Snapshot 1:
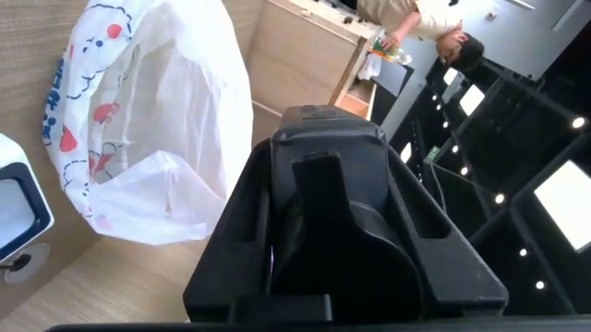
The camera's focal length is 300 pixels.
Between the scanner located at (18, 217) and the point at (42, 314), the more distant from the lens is the point at (42, 314).
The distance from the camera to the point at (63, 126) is 30 centimeters.
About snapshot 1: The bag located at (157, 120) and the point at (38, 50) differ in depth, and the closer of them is the point at (38, 50).
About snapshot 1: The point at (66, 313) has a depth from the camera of 42 centimeters.
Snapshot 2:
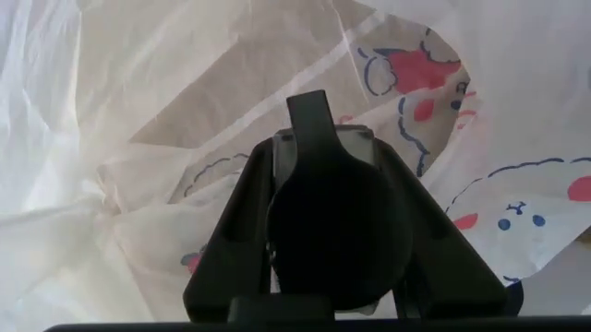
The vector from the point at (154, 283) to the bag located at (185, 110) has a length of 11 centimeters.
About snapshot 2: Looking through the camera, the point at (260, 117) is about 21 centimeters away.
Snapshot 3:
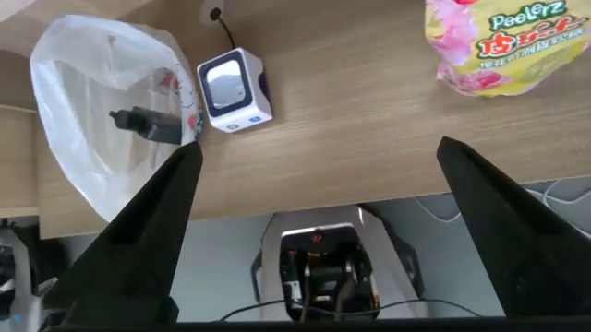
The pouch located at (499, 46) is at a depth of 28 centimeters.
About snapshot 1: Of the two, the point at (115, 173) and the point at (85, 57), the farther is the point at (115, 173).
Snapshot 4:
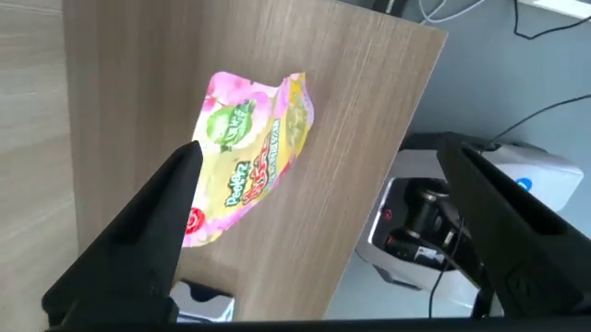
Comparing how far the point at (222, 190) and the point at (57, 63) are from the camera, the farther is the point at (57, 63).
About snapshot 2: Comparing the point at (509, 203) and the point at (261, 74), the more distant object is the point at (261, 74).
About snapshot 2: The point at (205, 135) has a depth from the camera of 21 centimeters.
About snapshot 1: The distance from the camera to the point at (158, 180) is 47 centimeters.
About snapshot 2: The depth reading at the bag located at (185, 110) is 21 centimeters.
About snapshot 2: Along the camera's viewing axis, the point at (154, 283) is 18 centimeters out.
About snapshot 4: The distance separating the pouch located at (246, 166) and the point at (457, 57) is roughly 104 centimeters.
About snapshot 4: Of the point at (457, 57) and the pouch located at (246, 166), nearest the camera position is the pouch located at (246, 166).
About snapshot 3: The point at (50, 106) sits 45 centimeters from the camera.
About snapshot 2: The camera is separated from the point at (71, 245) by 17 centimeters.
